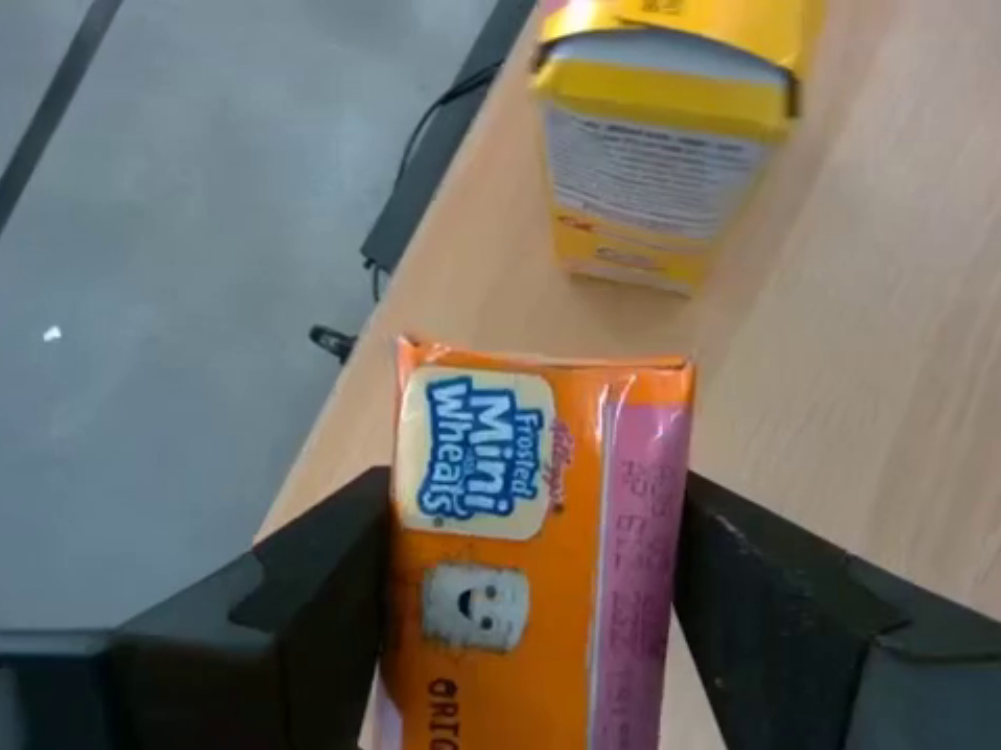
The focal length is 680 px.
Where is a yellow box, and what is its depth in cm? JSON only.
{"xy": [667, 80], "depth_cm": 9.5}
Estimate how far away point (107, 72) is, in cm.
150.0
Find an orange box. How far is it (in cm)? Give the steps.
Pixel: (542, 441)
Edges: (394, 545), (672, 561)
Size in pixels = √((672 - 394)² + (561 - 545)²) = 278 px
Actual size ≈ 3.6 cm
Distance = focal length × actual size / size in pixels = 680 × 3.6 / 278 = 8.8 cm
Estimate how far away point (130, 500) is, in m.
1.383
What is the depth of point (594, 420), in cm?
8.5
